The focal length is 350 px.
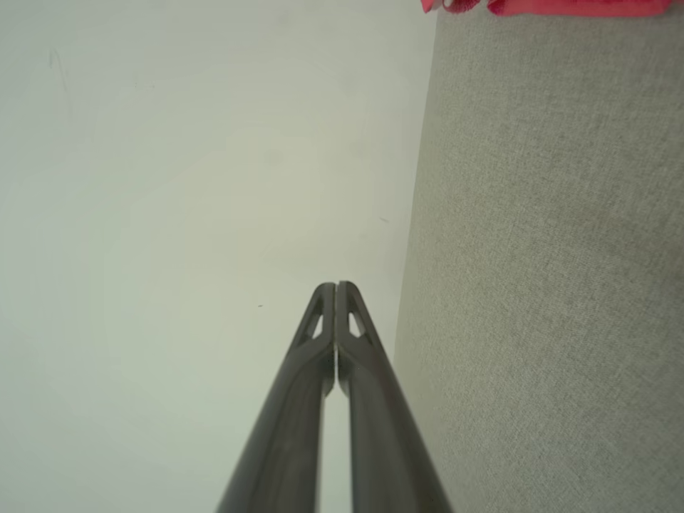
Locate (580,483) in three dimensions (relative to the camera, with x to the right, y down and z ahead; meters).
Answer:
(0.120, 0.114, 0.160)

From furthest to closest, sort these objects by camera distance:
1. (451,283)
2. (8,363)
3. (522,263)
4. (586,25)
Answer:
(8,363) > (451,283) > (522,263) > (586,25)

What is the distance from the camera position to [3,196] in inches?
18.05

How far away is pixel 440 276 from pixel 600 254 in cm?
18.2

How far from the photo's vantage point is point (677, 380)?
0.398 feet

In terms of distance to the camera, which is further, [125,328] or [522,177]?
[125,328]

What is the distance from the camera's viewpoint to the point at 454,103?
12.97 inches

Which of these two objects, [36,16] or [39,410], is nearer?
[36,16]

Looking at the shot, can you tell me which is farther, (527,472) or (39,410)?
(39,410)

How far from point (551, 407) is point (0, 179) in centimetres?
64.9

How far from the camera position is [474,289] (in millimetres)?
270

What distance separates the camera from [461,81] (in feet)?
1.033

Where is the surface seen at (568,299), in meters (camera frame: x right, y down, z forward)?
(0.116, 0.022, 0.173)

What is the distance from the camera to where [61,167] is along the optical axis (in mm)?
455

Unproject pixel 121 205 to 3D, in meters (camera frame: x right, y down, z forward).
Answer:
(-0.296, -0.068, 0.474)

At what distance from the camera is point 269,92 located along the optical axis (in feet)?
1.551

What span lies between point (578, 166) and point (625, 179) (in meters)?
0.028

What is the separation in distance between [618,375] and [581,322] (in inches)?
1.14

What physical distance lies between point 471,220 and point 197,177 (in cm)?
36.4

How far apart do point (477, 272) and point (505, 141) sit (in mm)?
94

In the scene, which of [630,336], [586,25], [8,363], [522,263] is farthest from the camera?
[8,363]

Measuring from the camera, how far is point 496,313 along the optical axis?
0.777ft

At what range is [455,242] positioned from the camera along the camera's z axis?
30.6 centimetres
